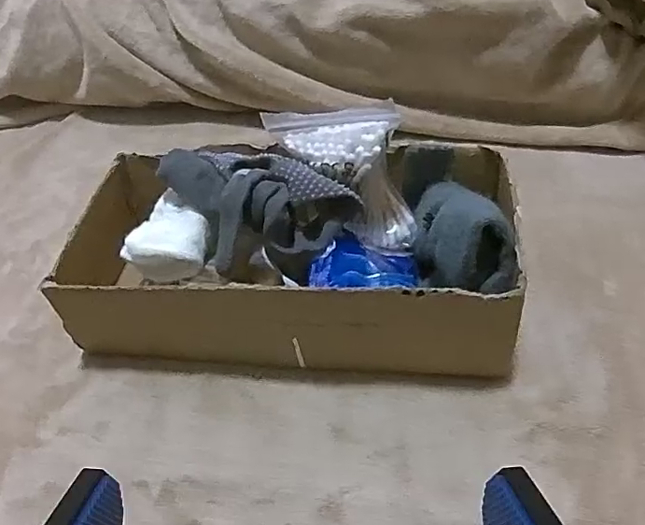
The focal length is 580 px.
### Quick one: depth of the dark grey roll at (466, 239)?
26.8 cm

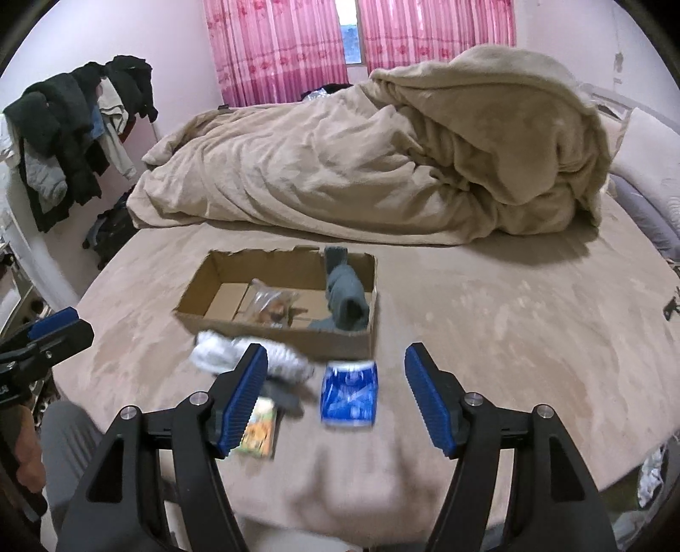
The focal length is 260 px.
### Quick one: depth of the tan bed cover at (488, 322)?
31.0 cm

